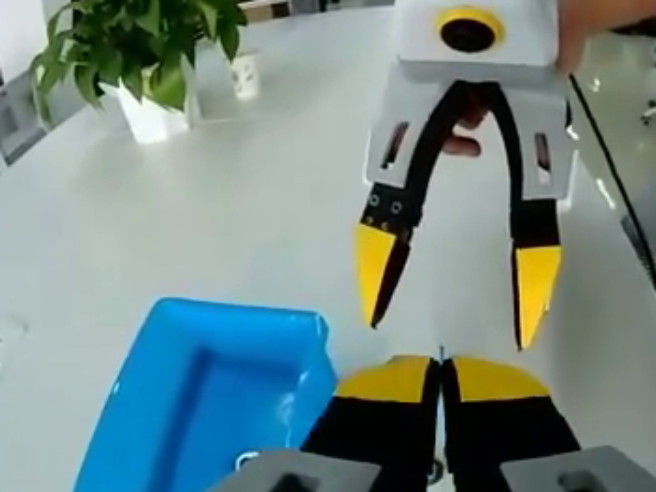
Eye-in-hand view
What's the z-distance of the spot at (258, 176) from the camera?
Answer: roughly 457 millimeters
What's the z-distance of the spot at (464, 240) from the camera?
Answer: roughly 311 millimeters
What's the z-distance of the spot at (142, 406) from the camera?
Answer: roughly 216 millimeters
What's the z-distance of the spot at (256, 391) from the camera?
Answer: roughly 245 millimeters
What's the z-distance of the spot at (264, 225) from the camera?
Answer: roughly 382 millimeters
